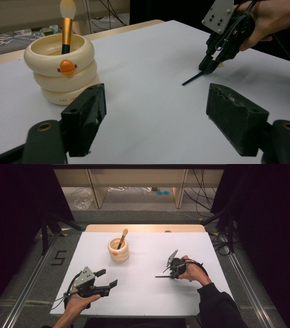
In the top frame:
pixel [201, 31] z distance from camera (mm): 600
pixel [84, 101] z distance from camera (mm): 75
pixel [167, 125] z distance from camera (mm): 246
